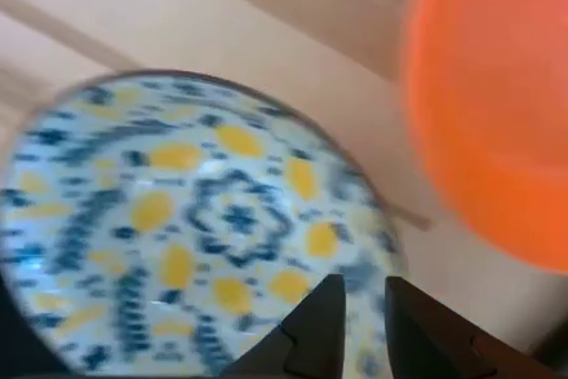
[INFO] the floral bowl near (187, 229) along-axis offset from the fingertips: 2.1in
